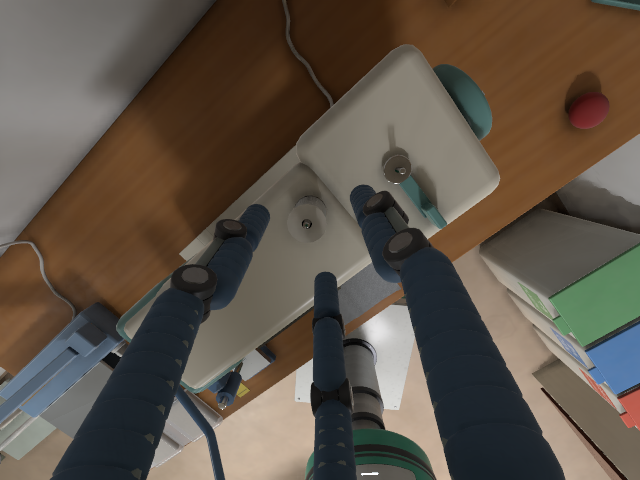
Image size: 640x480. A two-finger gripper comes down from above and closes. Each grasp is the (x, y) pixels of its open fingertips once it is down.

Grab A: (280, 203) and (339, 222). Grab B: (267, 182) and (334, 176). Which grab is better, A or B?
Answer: A

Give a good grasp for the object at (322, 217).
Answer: [[279, 207], [338, 225]]

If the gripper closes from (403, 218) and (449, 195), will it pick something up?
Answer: Yes

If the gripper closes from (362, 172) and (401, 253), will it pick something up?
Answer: No

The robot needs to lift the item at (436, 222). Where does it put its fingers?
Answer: [[394, 152], [436, 234]]

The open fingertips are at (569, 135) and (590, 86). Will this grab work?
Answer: Yes

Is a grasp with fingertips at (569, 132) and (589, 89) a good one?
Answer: Yes

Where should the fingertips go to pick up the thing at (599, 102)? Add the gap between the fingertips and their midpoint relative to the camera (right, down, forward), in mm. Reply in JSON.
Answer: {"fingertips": [[578, 136], [585, 86]], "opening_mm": 77, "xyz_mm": [438, -214, 458]}

